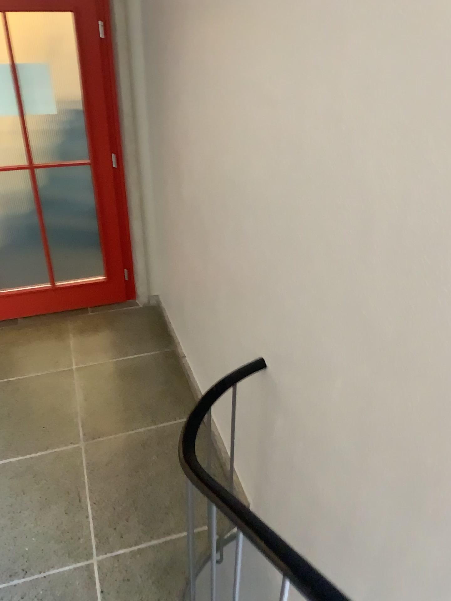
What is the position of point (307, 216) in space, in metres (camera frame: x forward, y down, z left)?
(1.31, -0.22, -0.21)

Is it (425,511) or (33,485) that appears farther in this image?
(33,485)

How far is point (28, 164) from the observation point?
3240 millimetres

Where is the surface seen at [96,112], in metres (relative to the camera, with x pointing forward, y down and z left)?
(3.16, -1.18, 0.82)

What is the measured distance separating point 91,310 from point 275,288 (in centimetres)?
249

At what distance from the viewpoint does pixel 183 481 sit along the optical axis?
2.44m

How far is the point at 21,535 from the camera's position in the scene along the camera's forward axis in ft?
7.21

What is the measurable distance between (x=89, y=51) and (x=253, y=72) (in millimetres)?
1909

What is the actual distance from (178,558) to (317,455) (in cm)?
105

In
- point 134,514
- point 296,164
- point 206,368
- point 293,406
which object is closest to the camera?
point 296,164

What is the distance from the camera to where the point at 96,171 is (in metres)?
3.35

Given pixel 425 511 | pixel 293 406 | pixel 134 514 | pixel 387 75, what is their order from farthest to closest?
pixel 134 514, pixel 293 406, pixel 425 511, pixel 387 75

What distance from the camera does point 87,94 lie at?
3.10 meters

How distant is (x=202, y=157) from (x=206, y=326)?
0.82 meters

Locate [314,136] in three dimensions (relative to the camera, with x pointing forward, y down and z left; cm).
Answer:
(121, -39, -21)

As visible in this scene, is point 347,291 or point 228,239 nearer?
point 347,291

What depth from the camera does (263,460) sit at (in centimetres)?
197

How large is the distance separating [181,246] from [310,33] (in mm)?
1772

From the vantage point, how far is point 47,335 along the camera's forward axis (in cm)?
352

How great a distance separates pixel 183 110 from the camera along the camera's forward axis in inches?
93.7

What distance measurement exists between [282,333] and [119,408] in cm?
160

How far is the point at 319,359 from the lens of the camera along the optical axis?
4.48 feet

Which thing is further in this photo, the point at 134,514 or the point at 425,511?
the point at 134,514
